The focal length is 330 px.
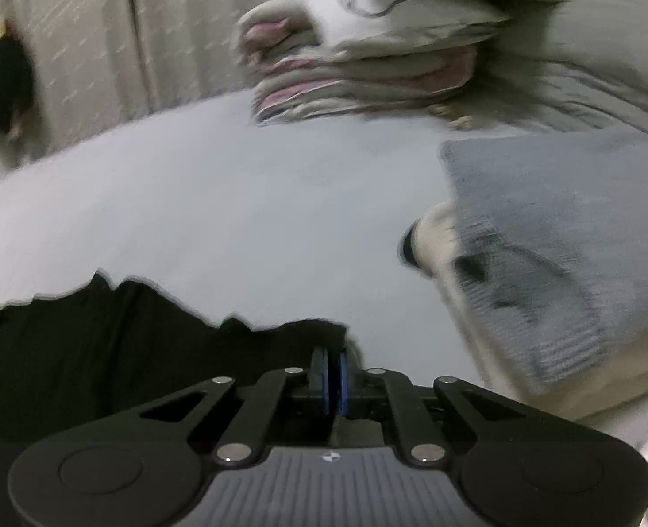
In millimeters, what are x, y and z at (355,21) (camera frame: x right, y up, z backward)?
(50, 404, -443)

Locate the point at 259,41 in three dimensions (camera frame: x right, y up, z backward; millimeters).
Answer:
(-133, 452, -554)

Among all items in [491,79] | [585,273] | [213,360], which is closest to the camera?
[585,273]

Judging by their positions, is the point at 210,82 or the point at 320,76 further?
the point at 210,82

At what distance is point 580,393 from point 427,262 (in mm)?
128

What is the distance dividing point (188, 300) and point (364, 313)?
12.9cm

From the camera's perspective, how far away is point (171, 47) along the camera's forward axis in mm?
1620

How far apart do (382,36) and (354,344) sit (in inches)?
19.84

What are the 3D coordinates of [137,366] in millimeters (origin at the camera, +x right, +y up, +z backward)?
(-120, -65, -180)

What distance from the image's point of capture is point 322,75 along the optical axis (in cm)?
58.2

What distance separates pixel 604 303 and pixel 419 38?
0.551 m

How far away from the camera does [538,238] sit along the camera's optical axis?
0.365 feet

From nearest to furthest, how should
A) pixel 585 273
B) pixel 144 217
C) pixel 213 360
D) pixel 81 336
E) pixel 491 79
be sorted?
pixel 585 273
pixel 213 360
pixel 81 336
pixel 144 217
pixel 491 79

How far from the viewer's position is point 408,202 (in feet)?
0.989

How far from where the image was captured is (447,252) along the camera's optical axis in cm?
18.1

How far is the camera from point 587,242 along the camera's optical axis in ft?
0.311

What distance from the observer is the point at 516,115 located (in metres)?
0.489

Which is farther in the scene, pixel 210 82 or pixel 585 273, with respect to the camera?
pixel 210 82

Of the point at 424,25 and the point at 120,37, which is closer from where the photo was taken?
the point at 424,25

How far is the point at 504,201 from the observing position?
5.28 inches

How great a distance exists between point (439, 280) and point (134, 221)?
0.339 metres

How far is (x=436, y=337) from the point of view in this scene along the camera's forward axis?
0.604 feet

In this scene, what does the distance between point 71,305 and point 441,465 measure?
0.996 feet
